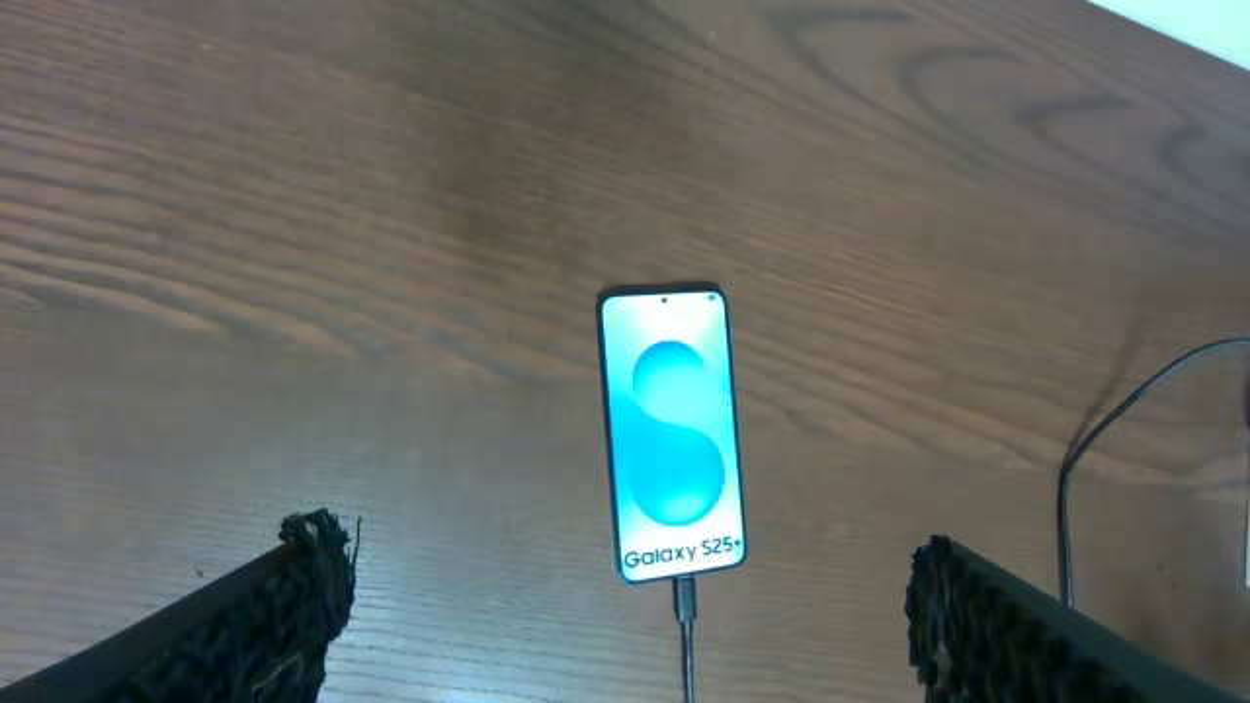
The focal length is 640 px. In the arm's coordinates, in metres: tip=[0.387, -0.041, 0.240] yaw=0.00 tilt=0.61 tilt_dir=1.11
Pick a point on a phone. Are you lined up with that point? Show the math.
Phone: pixel (674, 434)
Going straight down, the gripper lands at: (485, 455)
Offset right in the image: about 0.102 m
Offset up in the image: about 0.012 m
Image right, in the arm's axes = (cos(yaw), sin(yaw)) = (cos(0.00), sin(0.00)) = (1.000, 0.000)
Image up, in the arm's axes = (-sin(yaw), cos(yaw)) = (0.000, 1.000)
Move = offset right * image right + offset up * image up = 0.102 * (1.000, 0.000) + 0.012 * (0.000, 1.000) = (0.102, 0.012) m
New position = tip + move = (0.387, -0.041) + (0.102, 0.012) = (0.489, -0.029) m
Length of the move = sqrt(0.102^2 + 0.012^2) = 0.103 m
Lined up (within 0.02 m)? 0.103 >= 0.02, so no
